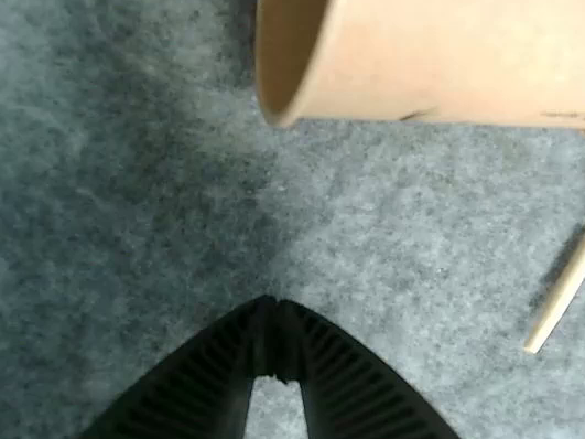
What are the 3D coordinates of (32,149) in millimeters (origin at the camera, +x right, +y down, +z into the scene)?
(-62, -17, 121)

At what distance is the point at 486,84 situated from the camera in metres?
0.093

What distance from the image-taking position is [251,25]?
0.434ft

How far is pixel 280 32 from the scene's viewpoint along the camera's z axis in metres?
0.117

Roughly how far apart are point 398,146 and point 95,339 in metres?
0.093

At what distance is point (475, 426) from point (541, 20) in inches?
4.21

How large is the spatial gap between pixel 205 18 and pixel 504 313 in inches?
4.57

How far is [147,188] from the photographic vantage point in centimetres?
12.5

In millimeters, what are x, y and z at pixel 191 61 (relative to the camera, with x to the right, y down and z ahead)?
(-26, -41, 129)

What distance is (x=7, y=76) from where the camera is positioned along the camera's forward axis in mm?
121

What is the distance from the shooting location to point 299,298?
0.430 feet

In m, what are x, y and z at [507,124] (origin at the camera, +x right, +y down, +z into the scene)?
(0.050, -0.022, 0.114)

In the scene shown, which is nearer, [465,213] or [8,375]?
[8,375]

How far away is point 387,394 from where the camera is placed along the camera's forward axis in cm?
9.1

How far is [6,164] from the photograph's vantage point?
0.120 m

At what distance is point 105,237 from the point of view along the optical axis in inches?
4.84

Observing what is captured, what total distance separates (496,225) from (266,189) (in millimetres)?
68

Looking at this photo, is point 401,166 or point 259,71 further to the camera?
point 401,166

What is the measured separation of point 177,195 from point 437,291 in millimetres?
75

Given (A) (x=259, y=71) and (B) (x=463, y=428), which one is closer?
(A) (x=259, y=71)
